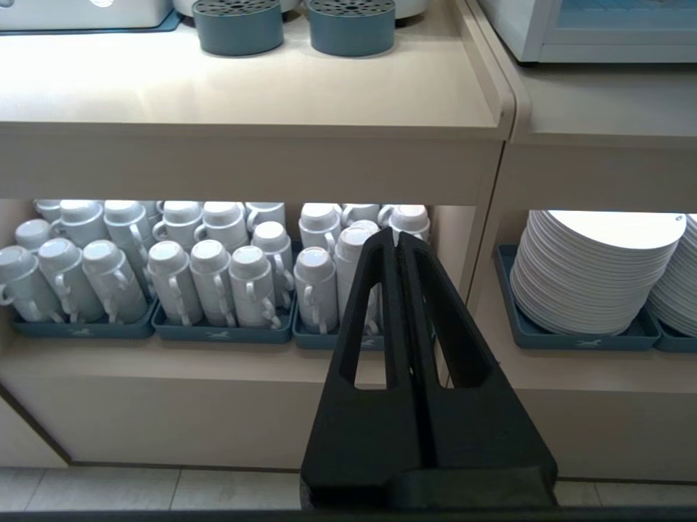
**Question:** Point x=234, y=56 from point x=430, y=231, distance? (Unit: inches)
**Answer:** 17.9 in

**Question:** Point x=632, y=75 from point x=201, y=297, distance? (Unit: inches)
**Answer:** 29.8 in

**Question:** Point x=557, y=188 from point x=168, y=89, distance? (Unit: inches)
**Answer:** 18.3 in

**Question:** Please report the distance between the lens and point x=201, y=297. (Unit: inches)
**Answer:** 34.8 in

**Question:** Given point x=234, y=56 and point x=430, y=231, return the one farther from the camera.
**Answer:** point x=430, y=231

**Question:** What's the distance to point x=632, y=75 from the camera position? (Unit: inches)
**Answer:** 23.1 in

